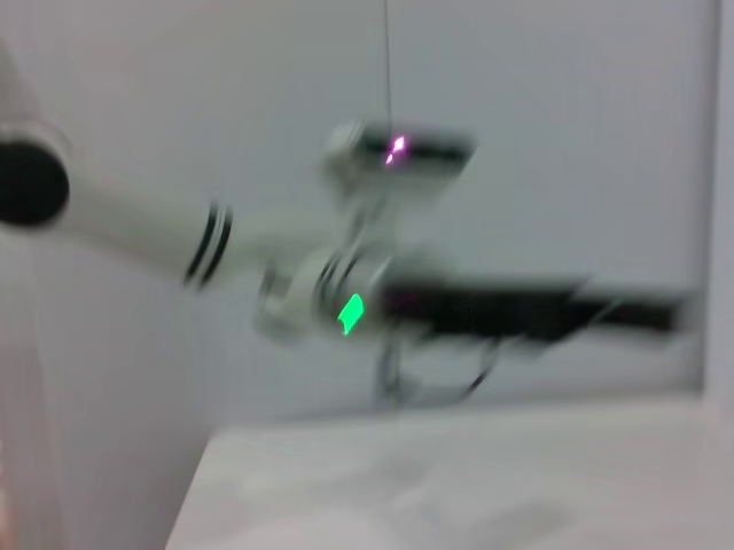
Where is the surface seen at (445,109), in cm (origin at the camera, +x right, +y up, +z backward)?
(7.5, 17.9, -73.9)

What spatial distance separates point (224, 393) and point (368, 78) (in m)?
0.379

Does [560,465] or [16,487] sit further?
[16,487]

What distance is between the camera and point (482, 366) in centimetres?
81.9

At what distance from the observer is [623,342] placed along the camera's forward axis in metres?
0.828

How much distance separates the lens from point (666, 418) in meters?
0.784

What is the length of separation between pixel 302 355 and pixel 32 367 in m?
0.985

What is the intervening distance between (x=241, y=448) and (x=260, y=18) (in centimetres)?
44.5

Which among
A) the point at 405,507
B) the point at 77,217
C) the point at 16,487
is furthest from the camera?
the point at 16,487

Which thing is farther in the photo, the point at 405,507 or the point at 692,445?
the point at 692,445

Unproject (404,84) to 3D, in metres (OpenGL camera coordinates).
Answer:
(0.031, 0.203, -0.728)

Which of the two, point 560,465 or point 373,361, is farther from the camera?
point 373,361

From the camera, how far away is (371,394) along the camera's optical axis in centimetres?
81.1

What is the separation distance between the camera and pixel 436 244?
30.54 inches

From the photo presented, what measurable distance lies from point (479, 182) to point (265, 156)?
234mm

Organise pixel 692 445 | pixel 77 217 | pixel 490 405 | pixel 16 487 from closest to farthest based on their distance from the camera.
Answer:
pixel 77 217 → pixel 692 445 → pixel 490 405 → pixel 16 487

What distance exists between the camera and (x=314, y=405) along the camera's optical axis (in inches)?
31.60

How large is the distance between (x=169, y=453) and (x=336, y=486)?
0.756 ft

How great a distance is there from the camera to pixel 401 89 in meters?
0.729

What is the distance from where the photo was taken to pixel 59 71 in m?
0.691

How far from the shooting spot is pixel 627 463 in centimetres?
68.5

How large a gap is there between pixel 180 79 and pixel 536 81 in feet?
1.209

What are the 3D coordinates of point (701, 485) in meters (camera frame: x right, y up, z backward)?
(0.298, -0.189, -0.639)
